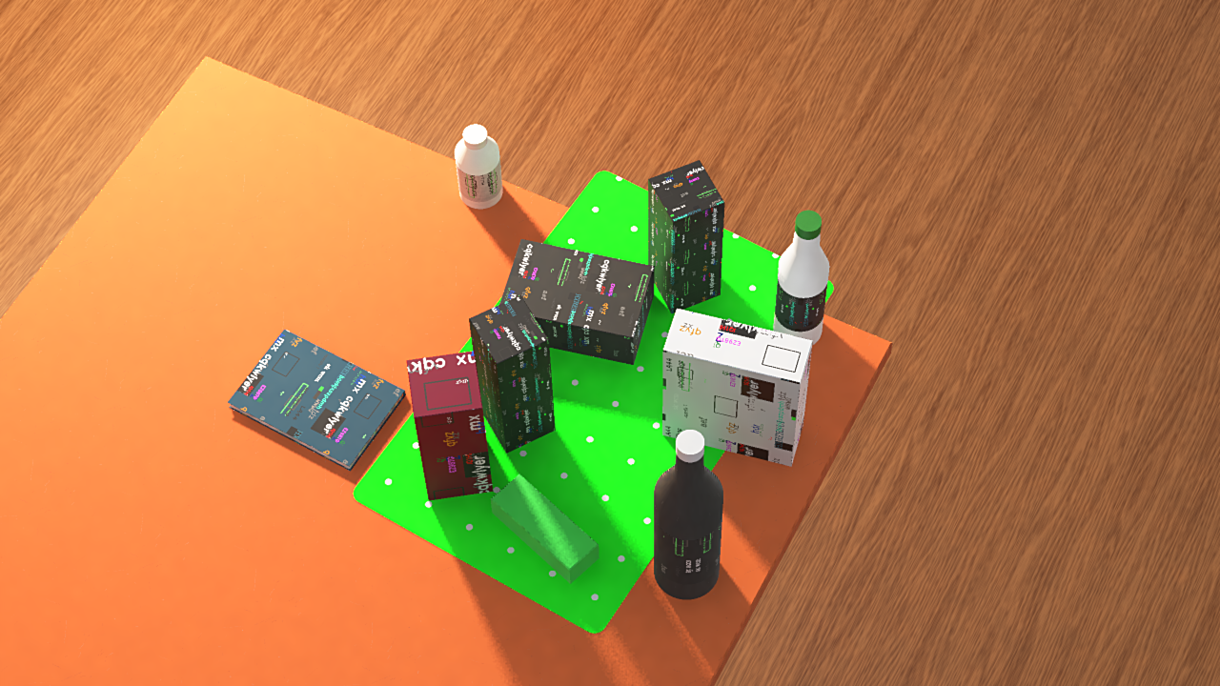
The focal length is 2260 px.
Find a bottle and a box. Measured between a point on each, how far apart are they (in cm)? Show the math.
Bottle: pixel (687, 522), depth ≈ 244.0 cm
Box: pixel (450, 425), depth ≈ 253.2 cm
Offset across the image ≈ 28.1 cm
Depth offset = 253.2 - 244.0 = 9.2 cm
Total distance = sqrt(offset across the image^2 + depth offset^2) = sqrt(28.1^2 + 9.2^2) = 29.6 cm
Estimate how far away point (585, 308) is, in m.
2.737
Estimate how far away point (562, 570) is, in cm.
259.9
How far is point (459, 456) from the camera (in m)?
2.595
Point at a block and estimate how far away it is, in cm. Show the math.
Location: (544, 529)
Edges: (501, 488), (588, 567)
Span in the image = sqrt((588 - 501)^2 + (567 - 488)^2) = 118 px
True span ≈ 13.9 cm
Depth = focal length * true span / span in the image = 2260 * 13.9 / 118 = 266.2 cm
